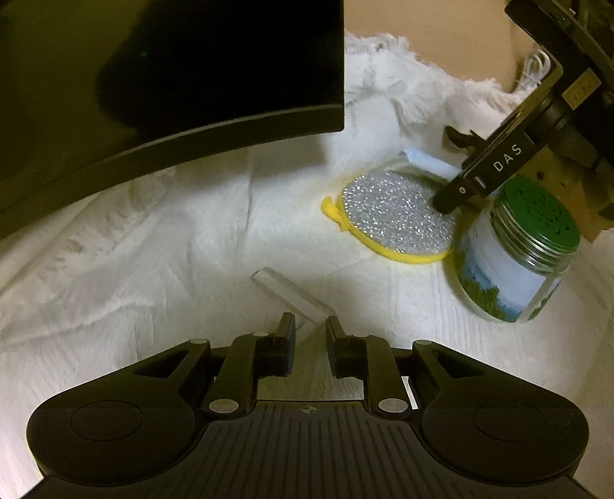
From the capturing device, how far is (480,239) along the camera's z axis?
0.156 m

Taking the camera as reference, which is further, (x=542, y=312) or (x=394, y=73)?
(x=394, y=73)

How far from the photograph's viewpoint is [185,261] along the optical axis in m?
0.174

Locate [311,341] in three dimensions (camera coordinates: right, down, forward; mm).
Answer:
(1, 50, 163)

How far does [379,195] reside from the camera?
0.772 ft

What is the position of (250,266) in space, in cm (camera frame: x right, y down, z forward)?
(-4.0, 0.7, 19.7)

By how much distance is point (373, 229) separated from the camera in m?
0.212

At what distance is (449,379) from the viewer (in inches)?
2.69

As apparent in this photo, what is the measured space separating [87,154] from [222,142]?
7.8 centimetres

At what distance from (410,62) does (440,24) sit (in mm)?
110

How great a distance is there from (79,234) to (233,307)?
0.130 metres

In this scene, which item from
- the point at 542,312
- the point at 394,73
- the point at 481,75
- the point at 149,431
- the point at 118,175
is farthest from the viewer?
the point at 481,75

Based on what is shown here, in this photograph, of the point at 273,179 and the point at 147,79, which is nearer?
the point at 147,79

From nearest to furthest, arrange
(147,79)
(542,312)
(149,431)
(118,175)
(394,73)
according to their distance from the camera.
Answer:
(149,431) < (147,79) < (118,175) < (542,312) < (394,73)

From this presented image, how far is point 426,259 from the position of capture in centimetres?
20.1

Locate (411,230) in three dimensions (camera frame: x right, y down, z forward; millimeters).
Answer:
(78, -20, 210)

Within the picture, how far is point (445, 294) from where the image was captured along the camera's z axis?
0.611ft

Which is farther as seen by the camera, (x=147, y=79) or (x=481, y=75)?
(x=481, y=75)

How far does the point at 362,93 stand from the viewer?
0.757ft

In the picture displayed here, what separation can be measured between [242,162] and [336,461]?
0.650ft

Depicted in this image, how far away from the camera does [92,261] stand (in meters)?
0.167

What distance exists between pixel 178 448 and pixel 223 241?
16.6cm

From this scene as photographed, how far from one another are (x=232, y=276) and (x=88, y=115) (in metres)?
0.137
